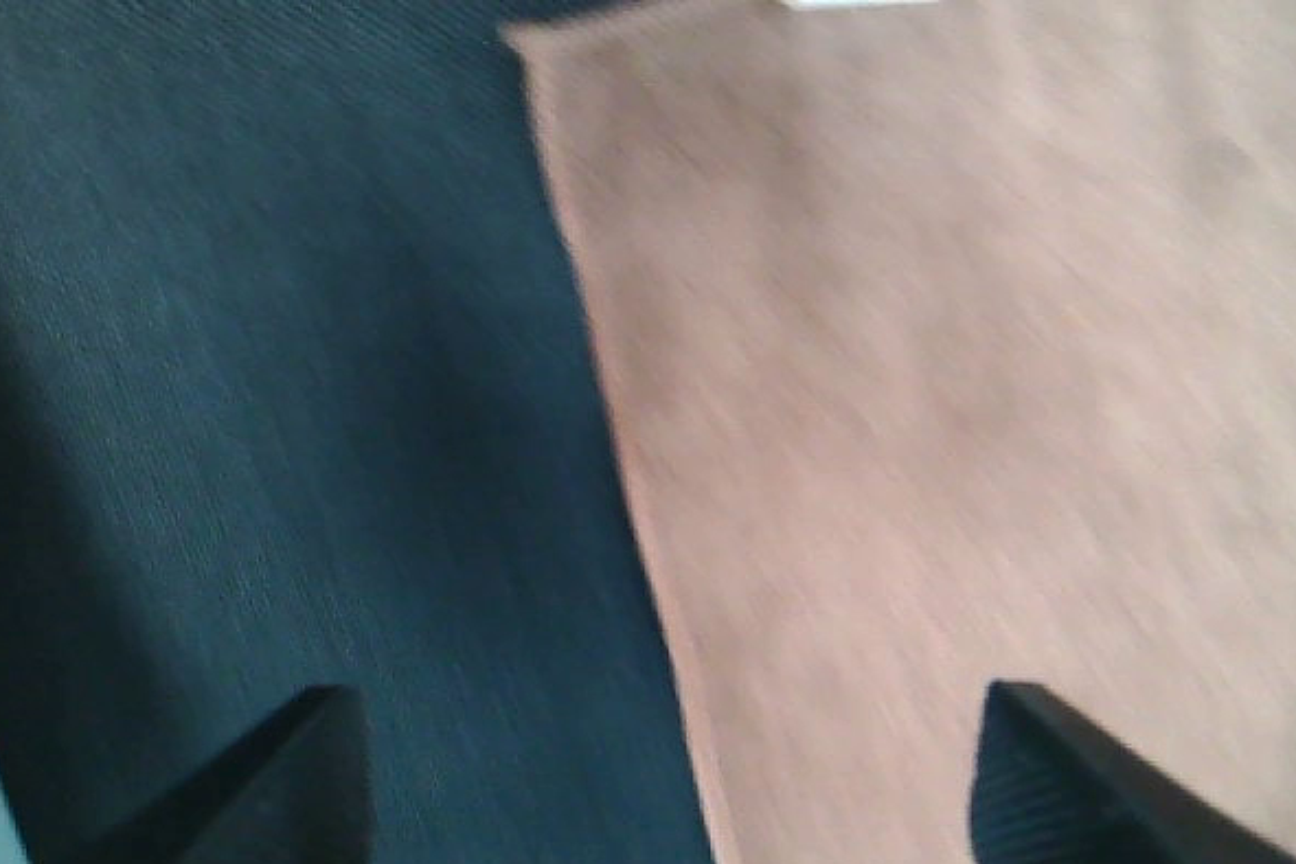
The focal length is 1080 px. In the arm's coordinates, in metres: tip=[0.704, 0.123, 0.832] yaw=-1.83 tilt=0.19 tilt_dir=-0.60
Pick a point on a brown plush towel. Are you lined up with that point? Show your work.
Brown plush towel: at (979, 294)
Going straight down, the gripper lands at: (630, 547)
Offset right in the image ≈ 0.069 m
Offset up in the image ≈ 0.051 m
Image right, in the arm's axes = (cos(yaw), sin(yaw)) = (cos(-1.83), sin(-1.83)) = (-0.256, -0.967)
Image up, in the arm's axes = (-sin(yaw), cos(yaw)) = (0.967, -0.256)
Move = offset right * image right + offset up * image up = 0.069 * (-0.256, -0.967) + 0.051 * (0.967, -0.256) = (0.032, -0.080) m
New position = tip + move = (0.704, 0.123) + (0.032, -0.080) = (0.736, 0.043) m
Length of the move = sqrt(0.032^2 + (-0.080)^2) = 0.086 m
Lined up (within 0.02 m)? 0.086 >= 0.02, so no
